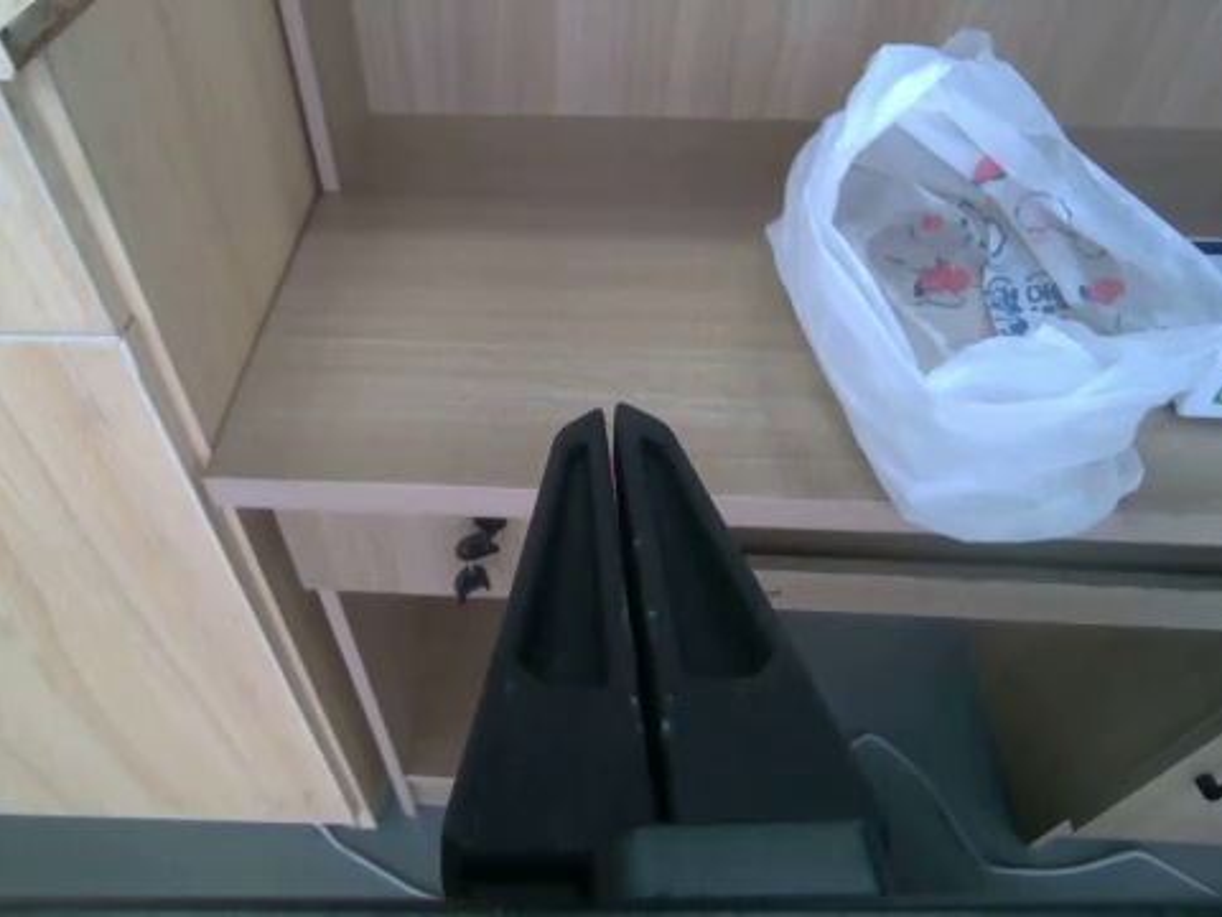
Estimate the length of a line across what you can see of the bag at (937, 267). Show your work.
Actual size ≈ 27.0 cm
Edges: (811, 140), (1142, 475)
Apparent size = √((1142 - 811)² + (475 - 140)²) = 471 px
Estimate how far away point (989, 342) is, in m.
0.400
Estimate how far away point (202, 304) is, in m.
0.450
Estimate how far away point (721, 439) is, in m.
0.481
